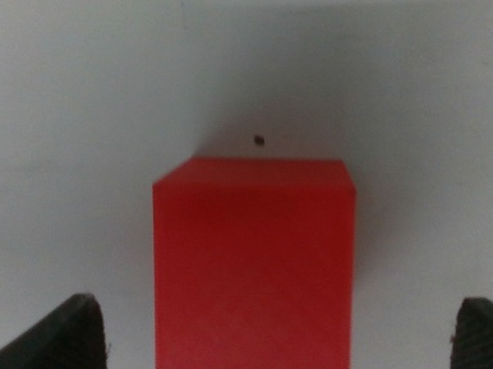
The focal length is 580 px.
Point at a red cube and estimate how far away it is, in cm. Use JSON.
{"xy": [253, 216], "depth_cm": 14.2}
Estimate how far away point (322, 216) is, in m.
0.140
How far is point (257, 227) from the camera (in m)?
0.142
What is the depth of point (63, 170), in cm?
19.4
